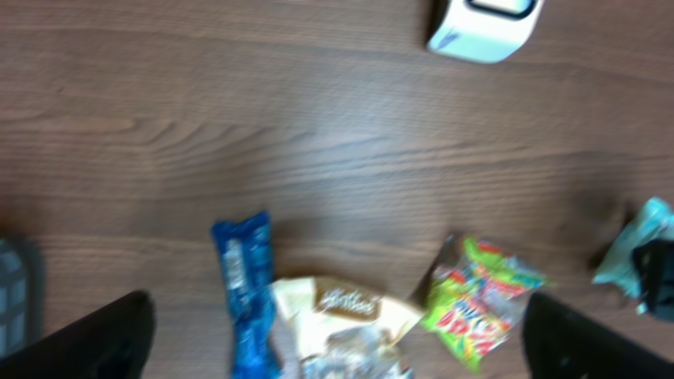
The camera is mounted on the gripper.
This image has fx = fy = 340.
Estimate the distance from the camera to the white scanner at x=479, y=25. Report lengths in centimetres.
Looks like 32.6 cm.

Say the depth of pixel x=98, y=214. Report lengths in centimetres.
The camera is 35.1 cm from pixel x=98, y=214.

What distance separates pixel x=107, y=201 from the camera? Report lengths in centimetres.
It's 35.2 cm away.

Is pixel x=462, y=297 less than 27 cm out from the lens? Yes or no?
No.

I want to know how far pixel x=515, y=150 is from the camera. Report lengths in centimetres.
40.4 cm, roughly.

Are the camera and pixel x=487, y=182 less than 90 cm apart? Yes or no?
Yes.

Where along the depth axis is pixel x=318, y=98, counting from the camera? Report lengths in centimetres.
Depth: 37.2 cm.

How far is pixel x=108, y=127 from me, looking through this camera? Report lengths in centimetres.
Approximately 34.7 cm.

